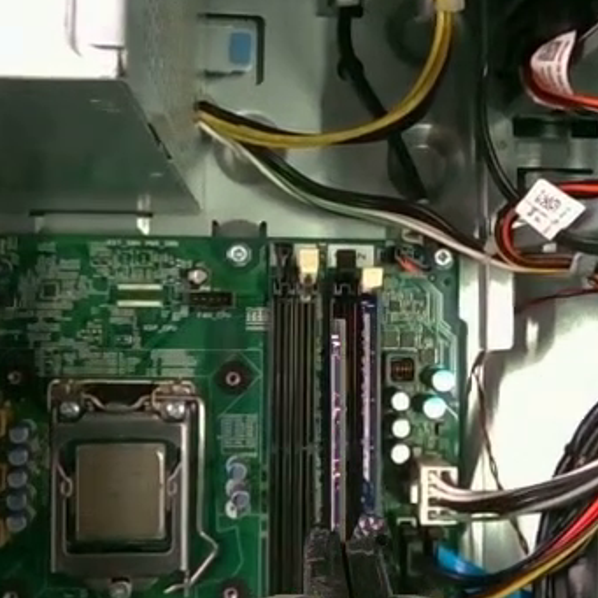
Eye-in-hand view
Q: The CPU socket should sit in the middle of the final image. Trimming is not allowed, only adding canvas: which side, right or left?
A: left
Q: Suppose two grippers wait at opposite side edges of the image. Which one, right or left, has the longer reach to the CPU socket?
A: right
